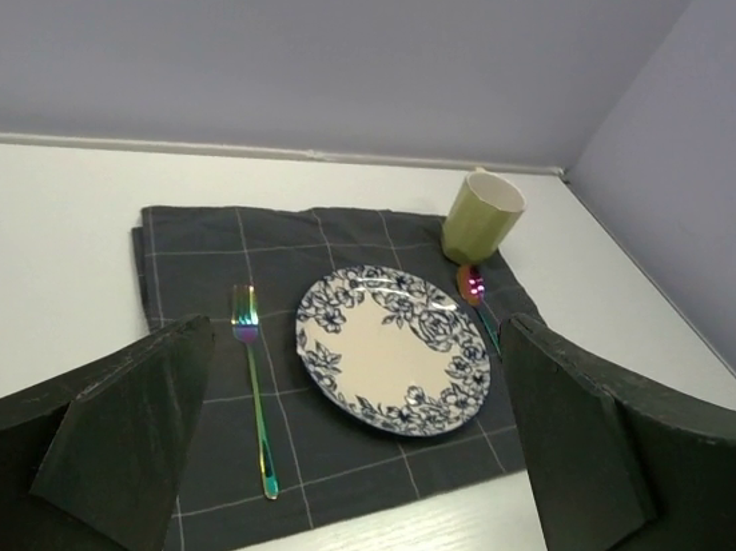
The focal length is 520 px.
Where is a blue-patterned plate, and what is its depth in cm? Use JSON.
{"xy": [389, 347], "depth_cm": 55.6}
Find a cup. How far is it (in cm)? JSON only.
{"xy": [489, 204], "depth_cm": 62.6}
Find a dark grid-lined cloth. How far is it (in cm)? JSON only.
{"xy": [343, 468], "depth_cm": 44.7}
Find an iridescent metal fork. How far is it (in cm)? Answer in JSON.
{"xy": [243, 300], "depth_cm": 53.3}
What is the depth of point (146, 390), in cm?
10.8
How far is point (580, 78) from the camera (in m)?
0.875
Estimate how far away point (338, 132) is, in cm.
78.6
